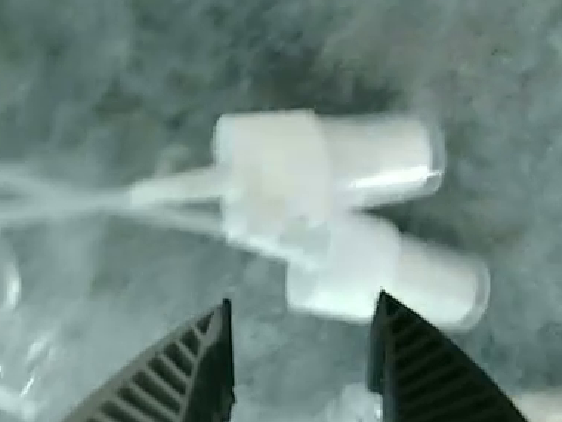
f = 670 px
How much distance separates the camera from the spot at pixel (500, 83)?
A) 14.2 centimeters
B) 22.2 centimeters
Answer: A
Estimate the true distance between the spot at pixel (500, 83) and the spot at pixel (398, 154).
A) 1.4 centimeters
B) 2.6 centimeters
Answer: B
Guess how far the spot at pixel (398, 154) is from the lens.
A) 3.0 centimeters
B) 14.2 centimeters
C) 6.5 centimeters
Answer: B
Is the spot at pixel (120, 79) at less than 20 centimeters from the camera?
A) Yes
B) No
Answer: A
From the camera, how far is the spot at pixel (28, 9)?
A) 5.0 centimeters
B) 8.4 centimeters
C) 3.0 centimeters
D) 13.9 centimeters
Answer: D
What's the distance to the spot at pixel (460, 148) from the camera position?
A) 14.8 centimeters
B) 22.3 centimeters
Answer: A
